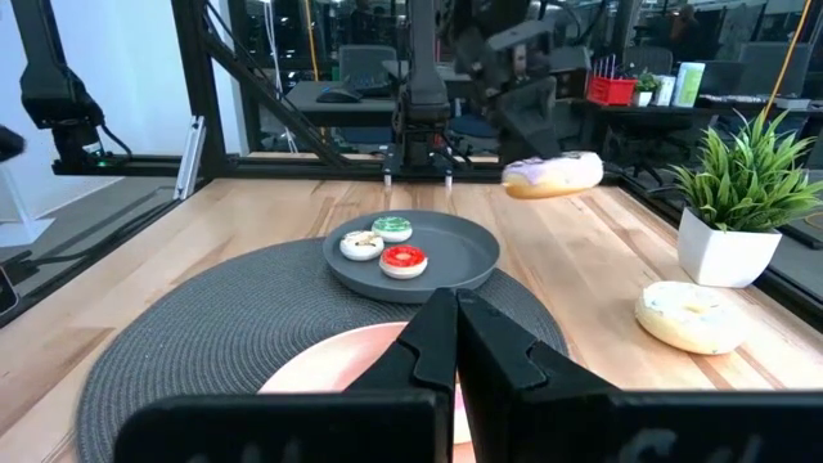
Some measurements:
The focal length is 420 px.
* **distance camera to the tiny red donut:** 44.1 centimeters
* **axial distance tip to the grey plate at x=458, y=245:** 37.4 centimeters
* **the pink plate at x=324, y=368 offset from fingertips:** left 7.5 centimeters, then down 13.4 centimeters, then forward 14.2 centimeters
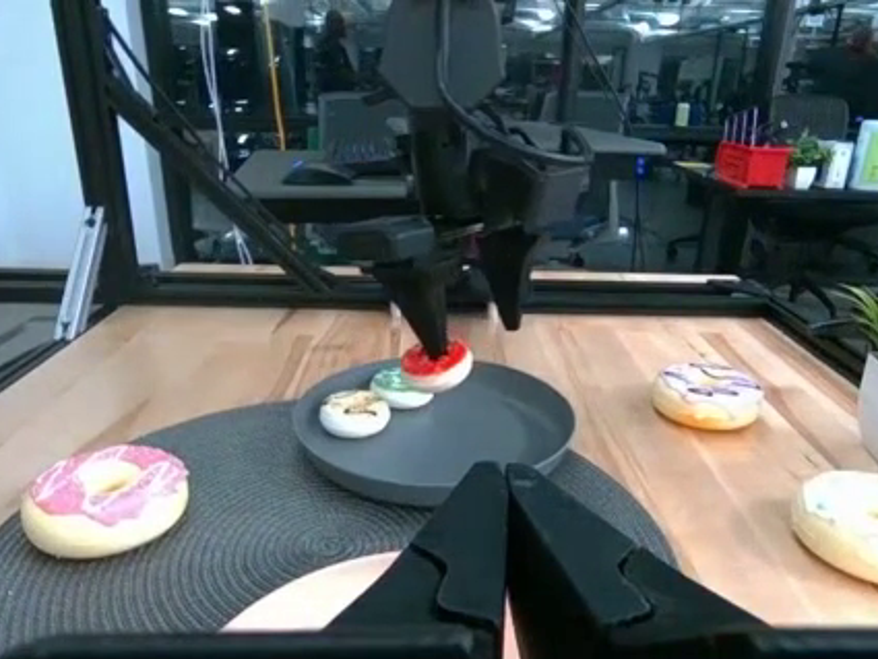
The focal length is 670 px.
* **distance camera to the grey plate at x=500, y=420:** 49.7 centimeters
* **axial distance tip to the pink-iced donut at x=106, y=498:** 21.2 centimeters
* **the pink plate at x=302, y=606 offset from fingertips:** left 7.2 centimeters, then down 14.2 centimeters, then forward 14.3 centimeters
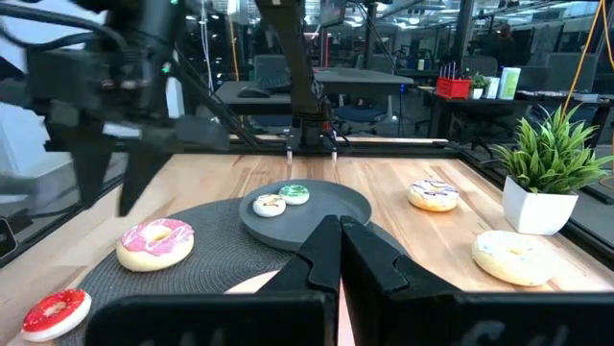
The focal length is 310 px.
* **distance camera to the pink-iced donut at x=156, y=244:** 35.6 centimeters
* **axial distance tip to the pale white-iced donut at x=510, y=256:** 20.6 centimeters
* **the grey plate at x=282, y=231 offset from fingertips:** left 5.1 centimeters, then down 16.8 centimeters, then forward 27.8 centimeters
